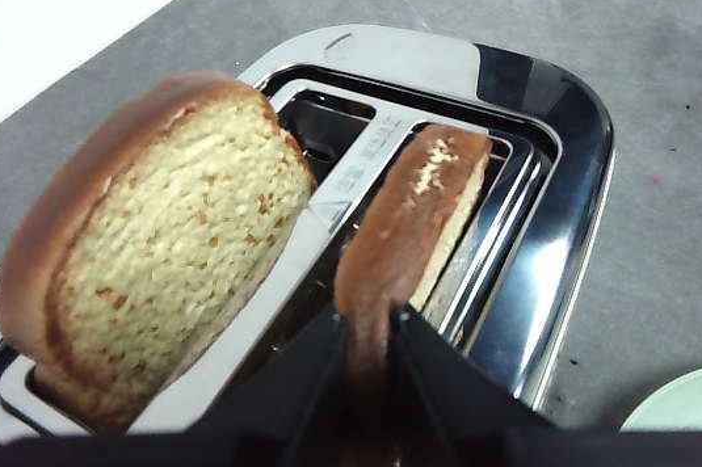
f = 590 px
How long do you think the bread located at 154,235 is? No need to be exact.
It comes to about 10 cm.
